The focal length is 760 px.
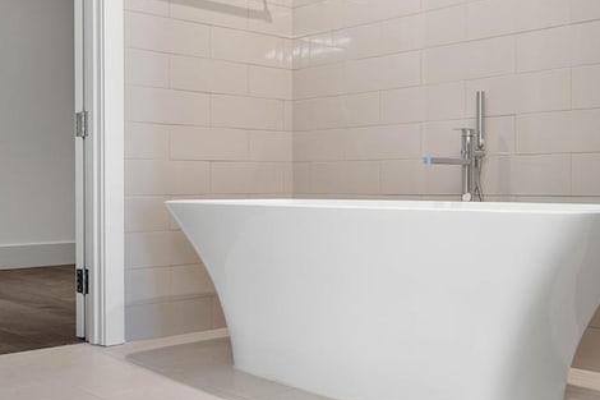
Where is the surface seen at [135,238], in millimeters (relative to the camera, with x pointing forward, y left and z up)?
(3402, 736, -172)

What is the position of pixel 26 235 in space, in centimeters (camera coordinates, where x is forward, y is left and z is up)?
(630, 228, -30)

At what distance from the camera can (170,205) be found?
9.35ft

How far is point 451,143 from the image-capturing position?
327 cm

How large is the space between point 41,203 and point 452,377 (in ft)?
16.4

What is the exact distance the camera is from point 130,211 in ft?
11.1

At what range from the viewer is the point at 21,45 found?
623 cm

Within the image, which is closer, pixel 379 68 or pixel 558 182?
pixel 558 182

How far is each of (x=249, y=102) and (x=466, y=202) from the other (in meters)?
1.41

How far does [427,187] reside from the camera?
3383 mm

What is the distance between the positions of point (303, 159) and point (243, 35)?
2.36 feet

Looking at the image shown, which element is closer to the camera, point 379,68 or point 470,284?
point 470,284

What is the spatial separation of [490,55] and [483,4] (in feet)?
0.73

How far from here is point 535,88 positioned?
9.77 feet

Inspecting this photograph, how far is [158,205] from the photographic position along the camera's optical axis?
137 inches

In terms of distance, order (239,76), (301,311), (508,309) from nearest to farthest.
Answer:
(508,309)
(301,311)
(239,76)

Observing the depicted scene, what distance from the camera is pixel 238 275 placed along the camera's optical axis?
2720mm

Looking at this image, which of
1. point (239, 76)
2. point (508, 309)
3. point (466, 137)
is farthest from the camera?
point (239, 76)

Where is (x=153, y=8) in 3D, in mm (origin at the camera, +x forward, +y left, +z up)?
(3469, 672, 881)

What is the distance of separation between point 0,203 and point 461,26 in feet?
14.2

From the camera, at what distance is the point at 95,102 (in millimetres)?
3294

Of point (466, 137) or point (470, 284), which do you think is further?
point (466, 137)

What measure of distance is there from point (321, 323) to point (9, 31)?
4.76 metres
